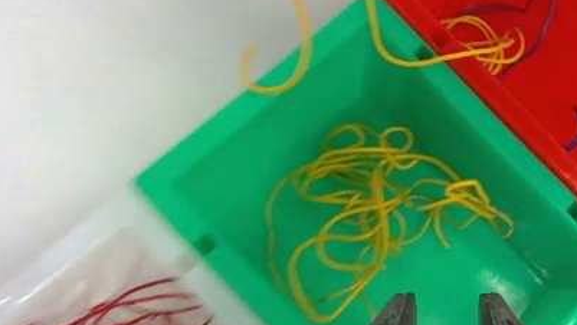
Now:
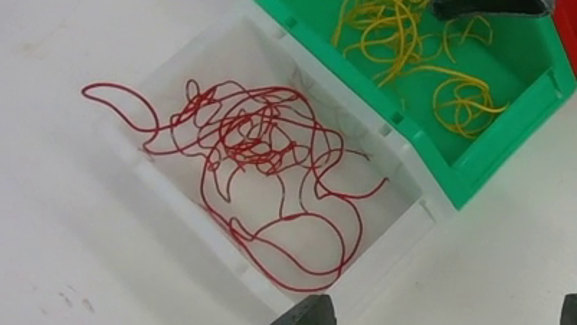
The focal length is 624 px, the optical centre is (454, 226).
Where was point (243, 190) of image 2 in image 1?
out of view
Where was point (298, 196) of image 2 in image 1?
out of view
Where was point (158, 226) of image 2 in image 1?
out of view
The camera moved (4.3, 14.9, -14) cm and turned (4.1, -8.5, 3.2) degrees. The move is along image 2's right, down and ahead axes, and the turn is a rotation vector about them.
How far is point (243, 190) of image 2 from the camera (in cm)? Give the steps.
Match in image 1: out of view, so can't triangulate
Estimated depth ≈ 42.2 cm
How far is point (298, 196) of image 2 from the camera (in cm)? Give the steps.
Match in image 1: out of view, so can't triangulate
Estimated depth ≈ 41.9 cm
